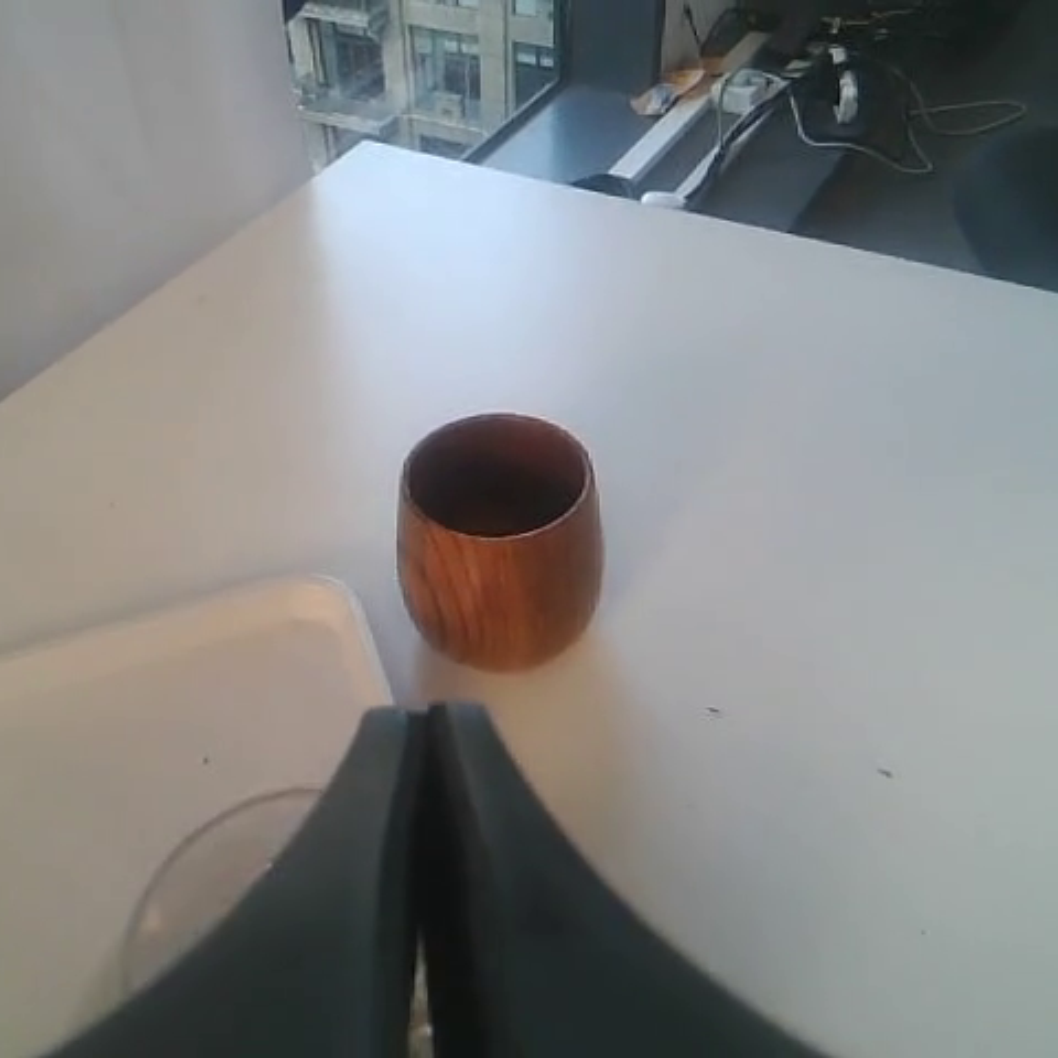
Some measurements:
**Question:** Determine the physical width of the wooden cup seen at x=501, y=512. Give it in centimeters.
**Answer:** 7.0 cm

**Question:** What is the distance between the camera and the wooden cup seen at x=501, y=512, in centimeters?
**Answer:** 41.4 cm

